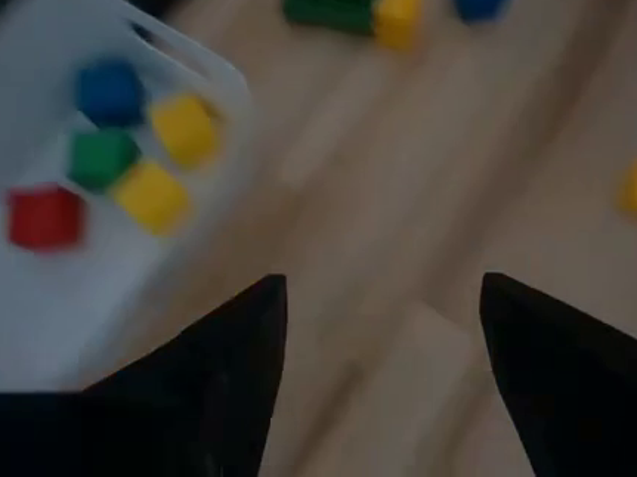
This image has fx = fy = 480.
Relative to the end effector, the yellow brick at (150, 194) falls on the left.
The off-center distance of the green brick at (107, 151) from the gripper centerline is 14.5 centimeters to the left.
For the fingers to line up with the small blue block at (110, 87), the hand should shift 15.0 centimeters to the left.
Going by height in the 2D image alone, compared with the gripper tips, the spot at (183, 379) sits lower.
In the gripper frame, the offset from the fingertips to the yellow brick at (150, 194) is 11.9 centimeters to the left, 2.4 centimeters down and 15.7 centimeters forward.
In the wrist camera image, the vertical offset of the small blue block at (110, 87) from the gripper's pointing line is 3.0 centimeters up.
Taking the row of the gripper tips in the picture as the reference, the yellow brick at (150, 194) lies above it.
